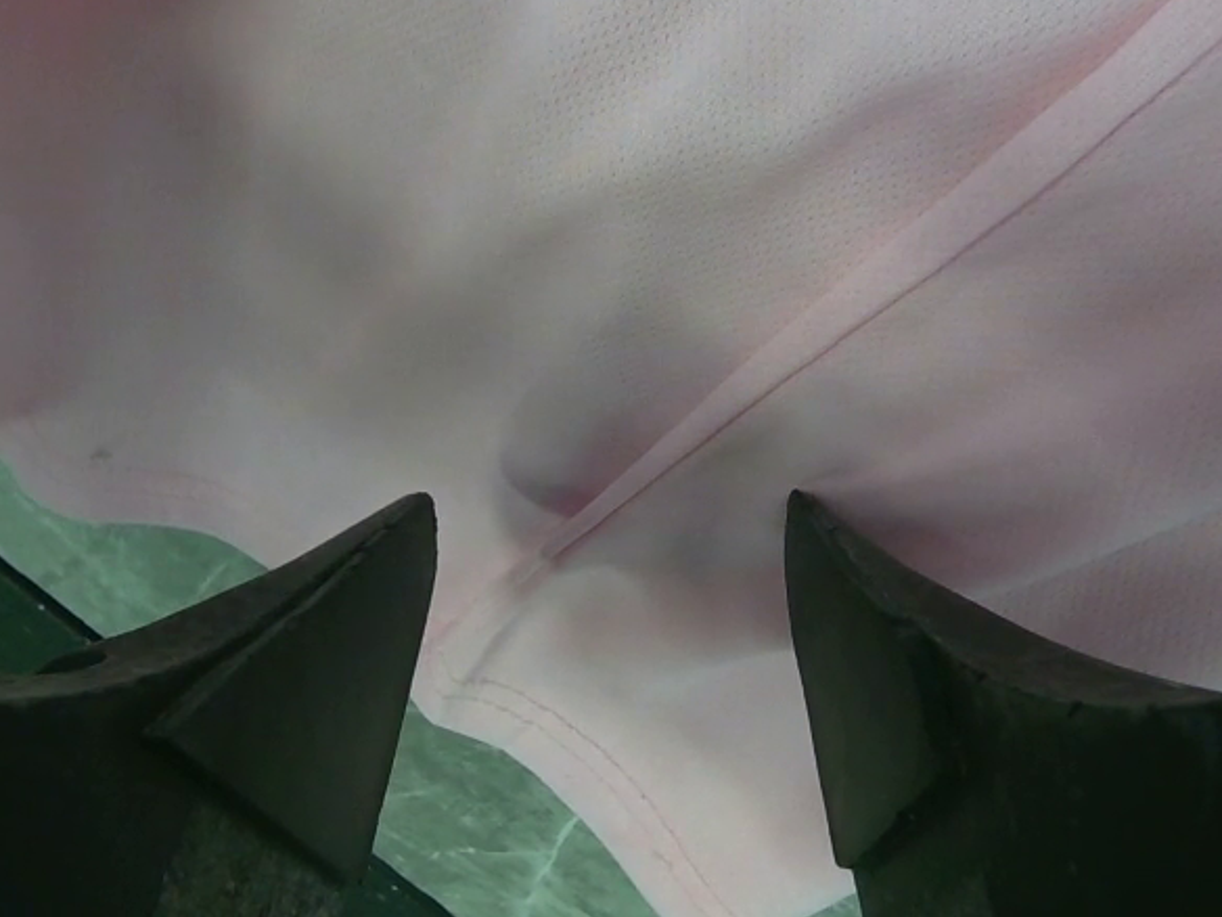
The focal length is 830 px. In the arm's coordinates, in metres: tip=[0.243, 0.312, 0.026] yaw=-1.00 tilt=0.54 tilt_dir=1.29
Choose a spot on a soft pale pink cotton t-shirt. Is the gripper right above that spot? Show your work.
Soft pale pink cotton t-shirt: at (593, 229)
Going straight down, the gripper lands at: (631, 482)
Gap right in the picture ≈ -0.006 m
Gap up in the picture ≈ 0.049 m
Picture right, in the arm's axes = (cos(yaw), sin(yaw)) = (cos(-1.00), sin(-1.00)) = (0.540, -0.841)
Picture up, in the arm's axes = (-sin(yaw), cos(yaw)) = (0.841, 0.540)
Move = gap right × picture right + gap up × picture up = -0.006 × (0.540, -0.841) + 0.049 × (0.841, 0.540) = (0.038, 0.032) m
Target = tip + move = (0.243, 0.312) + (0.038, 0.032) = (0.281, 0.344) m
Distance to move = √(0.038² + 0.032²) = 0.050 m
Lined up (within 0.02 m)? 0.050 ≥ 0.02, so no
